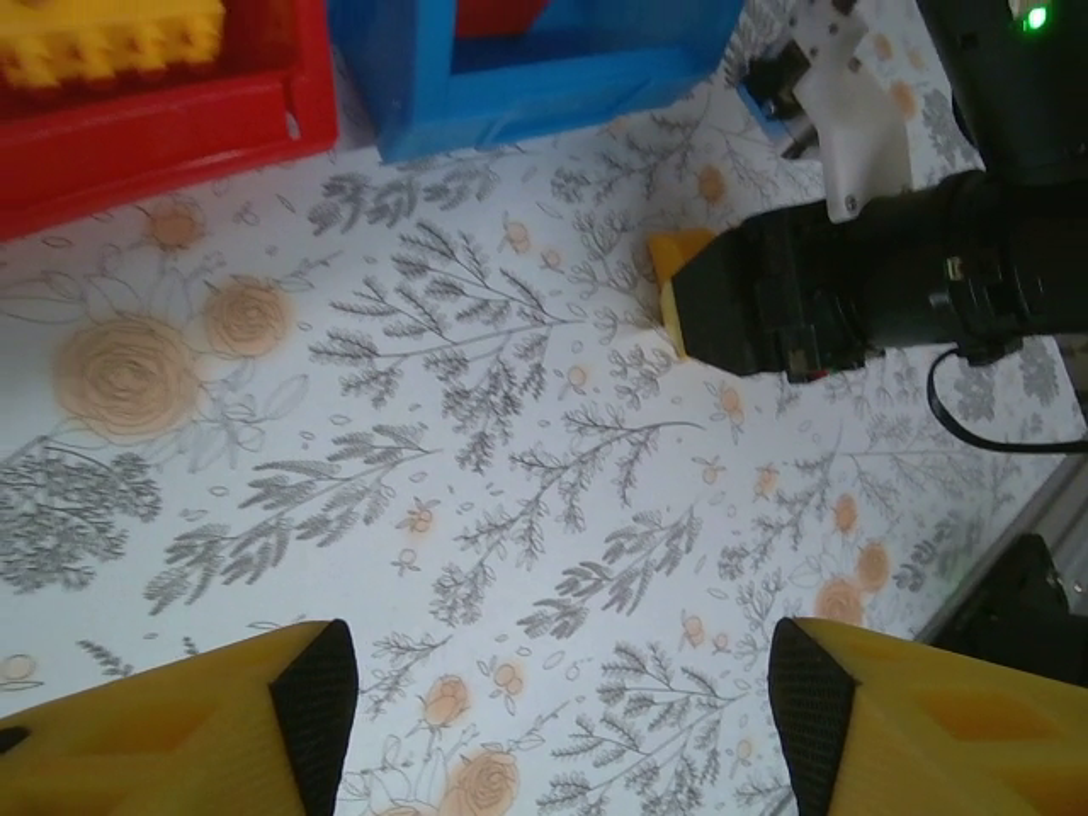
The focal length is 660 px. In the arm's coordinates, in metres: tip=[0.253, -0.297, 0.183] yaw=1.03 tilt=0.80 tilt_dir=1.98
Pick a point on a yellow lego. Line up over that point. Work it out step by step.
Yellow lego: at (55, 41)
Where the gripper would land: (320, 578)
Gap right in the picture ≈ -0.088 m
Gap up in the picture ≈ 0.158 m
Picture right, in the arm's axes = (cos(yaw), sin(yaw)) = (cos(1.03), sin(1.03)) = (0.515, 0.857)
Picture up, in the arm's axes = (-sin(yaw), cos(yaw)) = (-0.857, 0.515)
Move = gap right × picture right + gap up × picture up = -0.088 × (0.515, 0.857) + 0.158 × (-0.857, 0.515) = (-0.181, 0.006) m
New position = tip + move = (0.253, -0.297) + (-0.181, 0.006) = (0.072, -0.291) m
Distance to move = √((-0.181)² + 0.006²) = 0.181 m
Lined up to begin with (within 0.02 m)? 0.181 ≥ 0.02, so no
